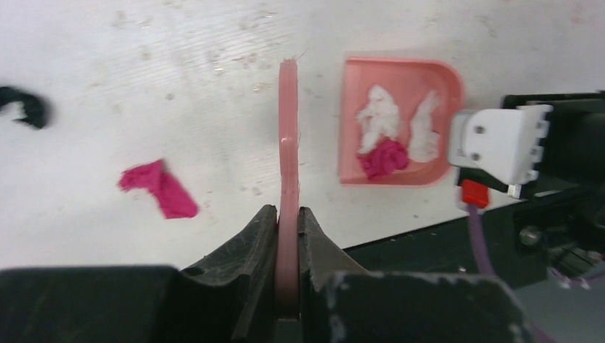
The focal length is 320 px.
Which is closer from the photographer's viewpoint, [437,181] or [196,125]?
[196,125]

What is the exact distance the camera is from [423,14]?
35.3cm

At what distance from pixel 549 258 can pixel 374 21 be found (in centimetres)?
42.7

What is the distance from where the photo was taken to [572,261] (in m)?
0.470

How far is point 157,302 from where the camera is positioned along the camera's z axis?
0.101 ft

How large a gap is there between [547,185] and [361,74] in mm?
210

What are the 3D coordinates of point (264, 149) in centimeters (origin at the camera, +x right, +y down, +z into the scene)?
(-4.5, -2.6, 37.4)

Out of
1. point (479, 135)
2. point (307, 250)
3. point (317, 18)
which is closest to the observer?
point (307, 250)

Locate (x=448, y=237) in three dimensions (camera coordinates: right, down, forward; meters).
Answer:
(0.202, 0.091, 0.436)

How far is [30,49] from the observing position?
0.317 meters

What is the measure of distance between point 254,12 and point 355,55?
0.392 feet

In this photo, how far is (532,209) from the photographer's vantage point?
0.438 meters

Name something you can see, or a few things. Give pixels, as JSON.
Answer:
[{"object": "pink hand brush", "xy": [288, 136]}]

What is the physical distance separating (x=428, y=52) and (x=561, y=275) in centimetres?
39.9

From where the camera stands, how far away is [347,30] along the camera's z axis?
34.9 cm

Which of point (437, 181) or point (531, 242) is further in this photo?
point (531, 242)

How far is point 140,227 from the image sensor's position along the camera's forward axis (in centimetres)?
38.2

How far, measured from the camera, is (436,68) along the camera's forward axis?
14.57 inches
